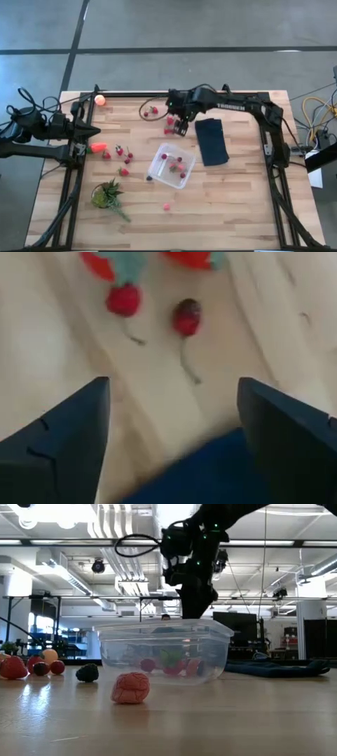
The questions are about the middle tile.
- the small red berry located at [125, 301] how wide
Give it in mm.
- ~21 mm
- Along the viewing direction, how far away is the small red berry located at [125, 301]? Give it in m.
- ~0.196 m
